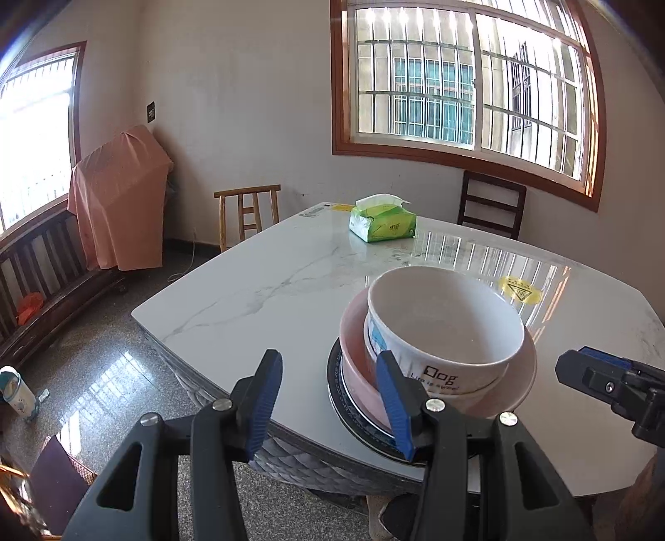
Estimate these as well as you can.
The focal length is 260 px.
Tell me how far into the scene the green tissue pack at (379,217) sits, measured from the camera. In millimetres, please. 535 millimetres from the camera.
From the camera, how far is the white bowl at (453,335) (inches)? Approximately 7.1 inches.
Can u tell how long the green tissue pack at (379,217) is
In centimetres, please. 15.1 centimetres end to end.
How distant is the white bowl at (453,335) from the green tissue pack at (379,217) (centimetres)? ~40.4 centimetres
